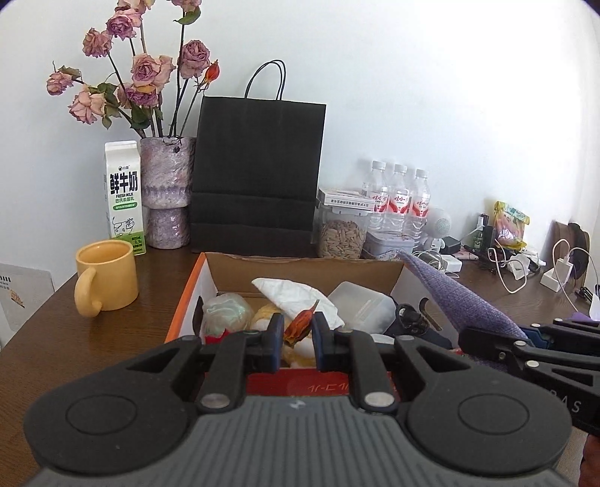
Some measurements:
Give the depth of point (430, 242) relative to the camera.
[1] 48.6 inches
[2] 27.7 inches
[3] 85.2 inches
[2] 27.7 inches
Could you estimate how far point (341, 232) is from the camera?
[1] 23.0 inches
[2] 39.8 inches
[1] 23.0 inches
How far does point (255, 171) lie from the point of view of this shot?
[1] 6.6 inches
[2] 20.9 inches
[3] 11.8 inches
[2] 20.9 inches
